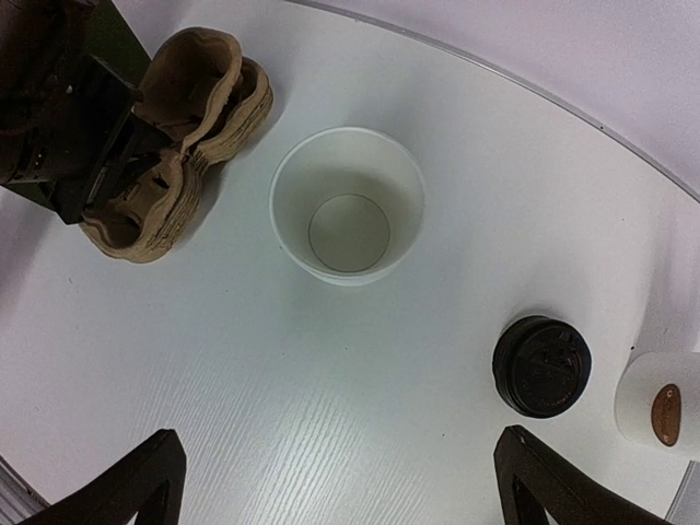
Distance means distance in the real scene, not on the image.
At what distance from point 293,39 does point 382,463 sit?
0.465 m

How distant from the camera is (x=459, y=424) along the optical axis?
31.3 cm

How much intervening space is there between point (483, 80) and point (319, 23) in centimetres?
20.9

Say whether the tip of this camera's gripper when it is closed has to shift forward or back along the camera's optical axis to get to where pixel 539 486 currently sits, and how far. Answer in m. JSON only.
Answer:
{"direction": "back", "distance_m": 0.025}

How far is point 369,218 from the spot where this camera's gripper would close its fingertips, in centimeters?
21.6

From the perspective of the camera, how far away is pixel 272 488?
0.304 meters

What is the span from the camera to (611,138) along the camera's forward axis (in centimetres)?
37.0

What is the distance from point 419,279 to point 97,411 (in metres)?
0.356

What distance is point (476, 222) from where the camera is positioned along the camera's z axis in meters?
0.348

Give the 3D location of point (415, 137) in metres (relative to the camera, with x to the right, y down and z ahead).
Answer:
(0.074, -0.129, 0.365)

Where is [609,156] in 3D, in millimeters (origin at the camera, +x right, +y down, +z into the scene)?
(322, -128, 362)

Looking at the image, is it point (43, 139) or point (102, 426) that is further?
point (102, 426)

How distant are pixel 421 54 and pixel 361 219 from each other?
243 millimetres

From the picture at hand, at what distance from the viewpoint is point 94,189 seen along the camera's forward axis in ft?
0.685

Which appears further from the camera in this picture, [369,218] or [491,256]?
[491,256]

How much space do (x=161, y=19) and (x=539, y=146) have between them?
1.708 ft

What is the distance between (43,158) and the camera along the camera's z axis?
15.6 centimetres

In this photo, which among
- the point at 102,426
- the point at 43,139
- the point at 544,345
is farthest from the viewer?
the point at 102,426

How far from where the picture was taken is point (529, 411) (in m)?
0.282

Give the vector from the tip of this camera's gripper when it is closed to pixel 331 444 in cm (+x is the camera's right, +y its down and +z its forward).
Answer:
(-0.9, 11.1, 21.8)

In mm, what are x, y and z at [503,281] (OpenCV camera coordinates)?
(154, 17, 337)

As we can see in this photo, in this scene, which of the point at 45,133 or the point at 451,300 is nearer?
the point at 45,133

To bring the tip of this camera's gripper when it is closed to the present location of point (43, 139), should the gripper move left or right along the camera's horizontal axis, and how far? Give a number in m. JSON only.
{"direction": "left", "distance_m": 0.159}

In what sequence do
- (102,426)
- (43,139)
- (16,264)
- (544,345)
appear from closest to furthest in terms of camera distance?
(43,139) < (544,345) < (102,426) < (16,264)

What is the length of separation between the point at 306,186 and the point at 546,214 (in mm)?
257

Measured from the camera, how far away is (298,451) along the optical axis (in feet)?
1.019

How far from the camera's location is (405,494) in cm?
30.1
